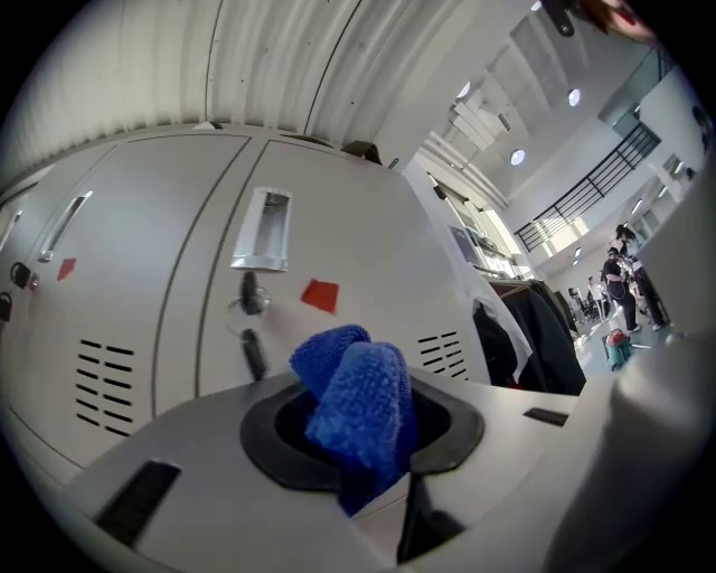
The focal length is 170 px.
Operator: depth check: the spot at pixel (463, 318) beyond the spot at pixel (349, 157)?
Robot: nope
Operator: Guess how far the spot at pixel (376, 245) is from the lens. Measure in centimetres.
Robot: 18.7
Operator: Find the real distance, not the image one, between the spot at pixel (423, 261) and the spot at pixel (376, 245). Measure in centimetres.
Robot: 7.2
